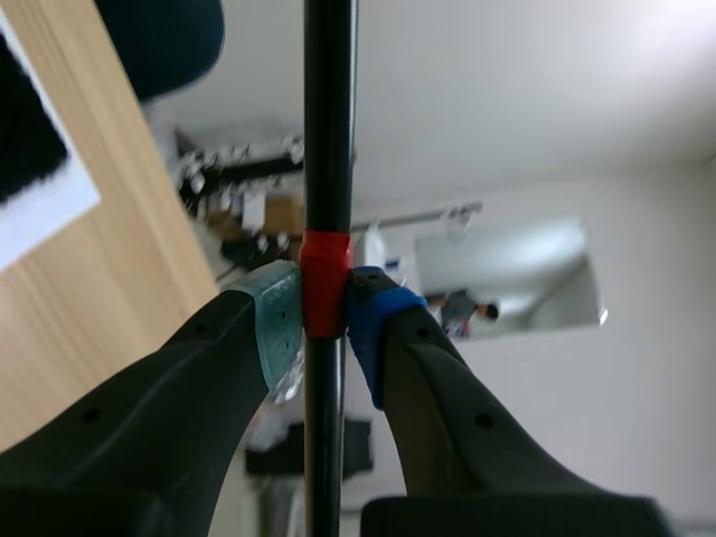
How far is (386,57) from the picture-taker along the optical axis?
1514 mm

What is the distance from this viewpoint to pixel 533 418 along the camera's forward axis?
2.251 meters

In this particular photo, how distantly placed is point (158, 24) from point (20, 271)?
13.17 inches

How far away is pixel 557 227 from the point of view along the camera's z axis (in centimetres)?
249.5

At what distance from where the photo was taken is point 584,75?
1.709m

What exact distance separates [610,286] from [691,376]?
22.77 inches

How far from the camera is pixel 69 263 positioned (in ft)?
1.152

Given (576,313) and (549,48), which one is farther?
(576,313)

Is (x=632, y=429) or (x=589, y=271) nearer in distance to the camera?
(x=632, y=429)

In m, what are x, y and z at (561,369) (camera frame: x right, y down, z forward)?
(1.032, 0.547, 2.291)

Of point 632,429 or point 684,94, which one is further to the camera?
point 632,429

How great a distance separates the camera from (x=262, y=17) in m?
1.300

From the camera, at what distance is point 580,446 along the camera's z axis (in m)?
2.185

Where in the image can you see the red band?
[327,285]

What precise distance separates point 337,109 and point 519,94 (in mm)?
1905

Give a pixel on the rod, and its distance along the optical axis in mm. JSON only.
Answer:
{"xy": [329, 134], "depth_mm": 107}

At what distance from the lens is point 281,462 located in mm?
2103

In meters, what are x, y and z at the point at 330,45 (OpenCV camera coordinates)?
(-0.008, -0.051, 0.100)

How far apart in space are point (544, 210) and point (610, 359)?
0.878m
